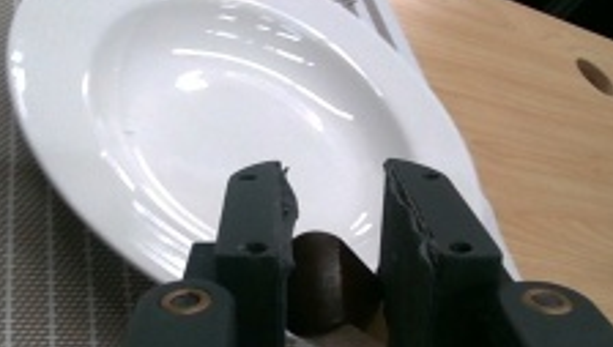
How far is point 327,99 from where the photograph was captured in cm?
31.4

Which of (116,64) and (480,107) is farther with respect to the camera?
(480,107)

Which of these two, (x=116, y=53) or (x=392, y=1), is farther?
(x=392, y=1)

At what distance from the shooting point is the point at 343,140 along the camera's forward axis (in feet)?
1.002

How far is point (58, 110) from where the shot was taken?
199 mm

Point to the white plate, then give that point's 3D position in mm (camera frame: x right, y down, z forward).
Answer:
[195,86], at (-52, -40, 279)

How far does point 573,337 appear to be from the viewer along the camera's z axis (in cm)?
6.8

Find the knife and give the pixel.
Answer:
(327, 290)

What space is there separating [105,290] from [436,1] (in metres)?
0.392

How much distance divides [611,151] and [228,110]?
34.8cm

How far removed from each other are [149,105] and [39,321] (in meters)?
0.107

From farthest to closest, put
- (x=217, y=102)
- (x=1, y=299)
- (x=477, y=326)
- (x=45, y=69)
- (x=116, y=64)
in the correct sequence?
(x=217, y=102) → (x=116, y=64) → (x=45, y=69) → (x=1, y=299) → (x=477, y=326)

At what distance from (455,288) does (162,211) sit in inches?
5.65

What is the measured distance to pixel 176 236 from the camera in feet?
0.641

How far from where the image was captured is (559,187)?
1.330 ft

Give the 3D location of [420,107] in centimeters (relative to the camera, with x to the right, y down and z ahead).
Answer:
(5.9, -3.4, 31.4)

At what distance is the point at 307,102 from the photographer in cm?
31.0

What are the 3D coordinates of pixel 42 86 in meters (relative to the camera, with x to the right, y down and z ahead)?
(-0.089, -0.029, 0.200)

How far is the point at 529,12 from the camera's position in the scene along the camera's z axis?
596mm
